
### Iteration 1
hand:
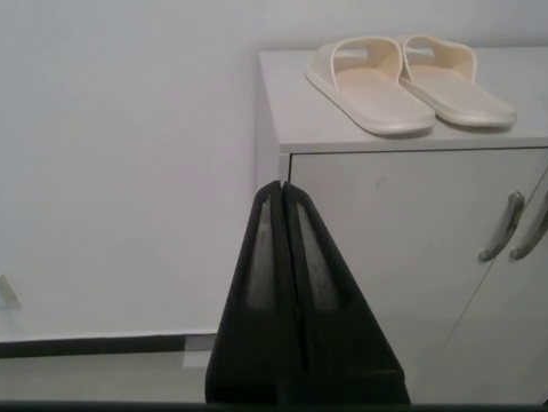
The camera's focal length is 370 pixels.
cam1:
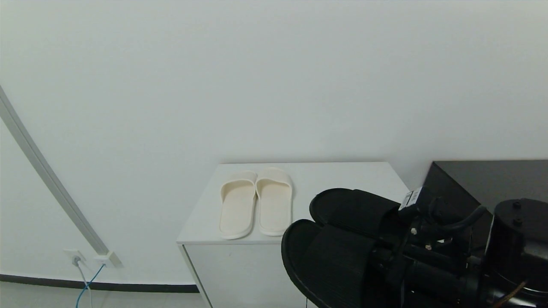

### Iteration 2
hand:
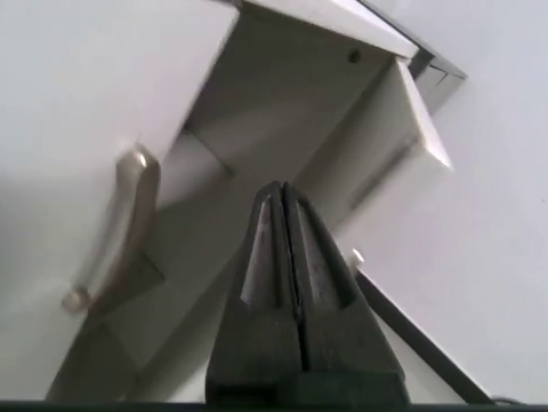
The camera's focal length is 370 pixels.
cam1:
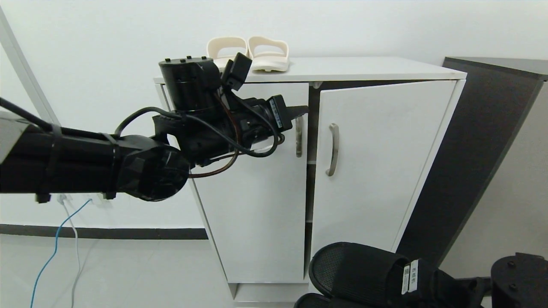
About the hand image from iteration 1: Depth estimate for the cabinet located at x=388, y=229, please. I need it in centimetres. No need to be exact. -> 43 cm
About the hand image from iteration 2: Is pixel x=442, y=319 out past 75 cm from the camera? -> Yes
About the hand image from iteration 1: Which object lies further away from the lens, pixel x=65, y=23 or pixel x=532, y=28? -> Pixel x=532, y=28
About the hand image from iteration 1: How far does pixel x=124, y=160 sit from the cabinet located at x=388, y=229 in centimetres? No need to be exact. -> 49 cm
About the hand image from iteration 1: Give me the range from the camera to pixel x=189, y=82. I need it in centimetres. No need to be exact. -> 62 cm
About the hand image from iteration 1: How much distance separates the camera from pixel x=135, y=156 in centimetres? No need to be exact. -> 68 cm
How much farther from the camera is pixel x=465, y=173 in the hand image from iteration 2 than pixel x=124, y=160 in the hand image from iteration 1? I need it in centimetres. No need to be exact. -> 57 cm
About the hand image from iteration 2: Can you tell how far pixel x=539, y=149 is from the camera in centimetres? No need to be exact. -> 113 cm
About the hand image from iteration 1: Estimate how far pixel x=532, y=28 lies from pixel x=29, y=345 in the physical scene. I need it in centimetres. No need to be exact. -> 133 cm
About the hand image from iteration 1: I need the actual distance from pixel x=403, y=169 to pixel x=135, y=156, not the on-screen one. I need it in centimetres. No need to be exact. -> 49 cm
